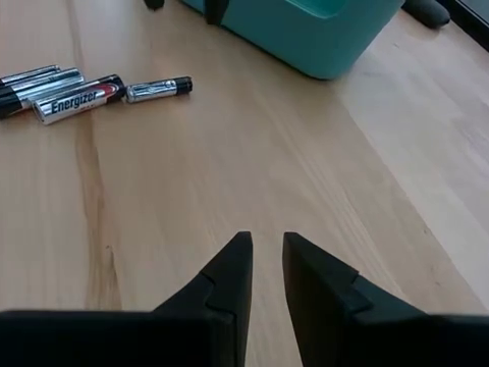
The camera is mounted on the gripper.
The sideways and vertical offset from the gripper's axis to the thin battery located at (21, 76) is thirteen centimetres to the left and five centimetres up.
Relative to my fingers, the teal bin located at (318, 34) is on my right.
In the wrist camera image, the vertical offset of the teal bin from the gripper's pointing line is seven centimetres up.
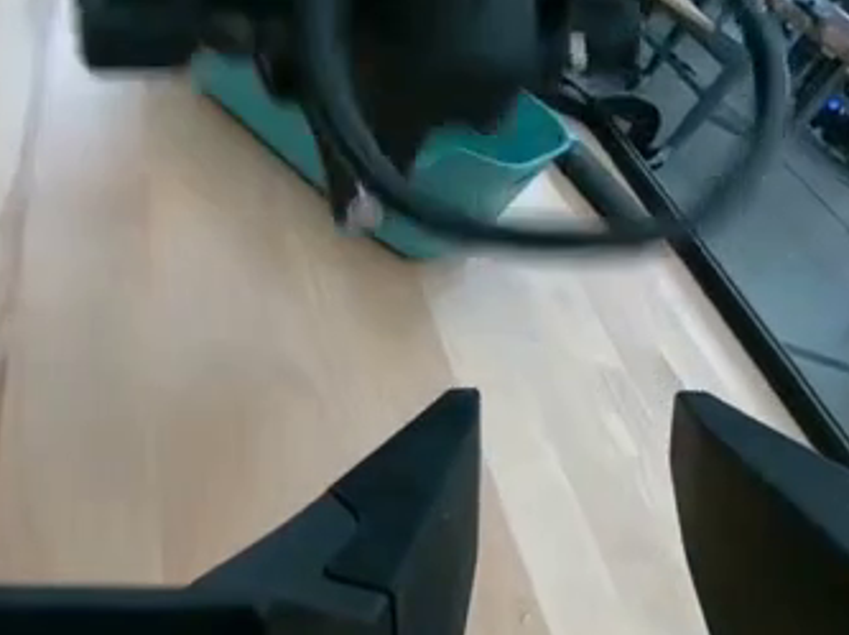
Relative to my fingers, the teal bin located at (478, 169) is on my left.
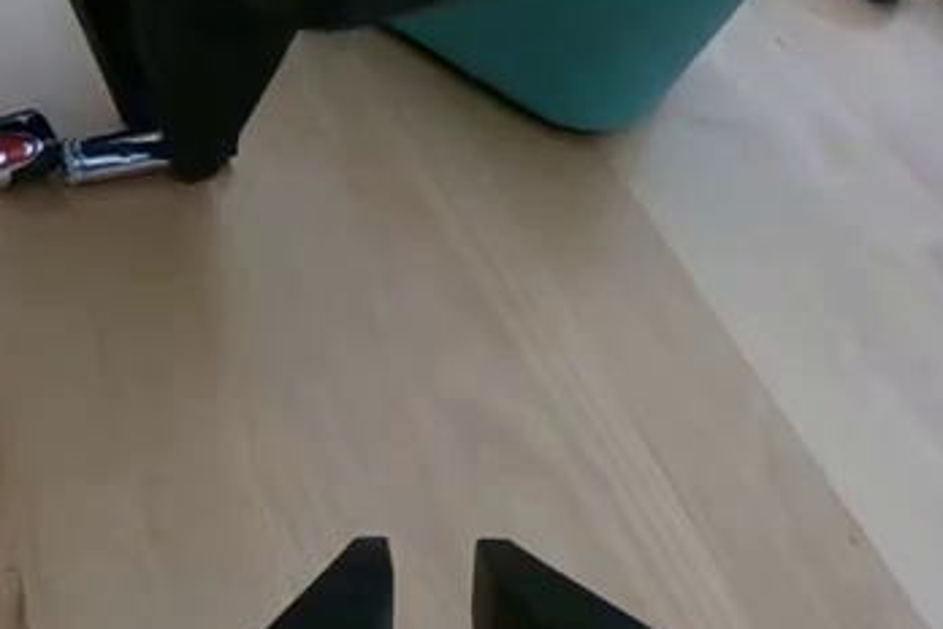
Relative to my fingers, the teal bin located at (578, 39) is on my right.
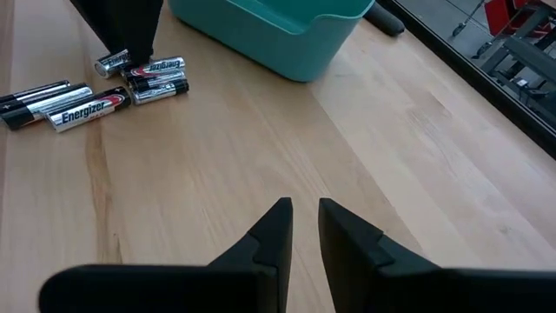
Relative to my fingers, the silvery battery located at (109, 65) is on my left.
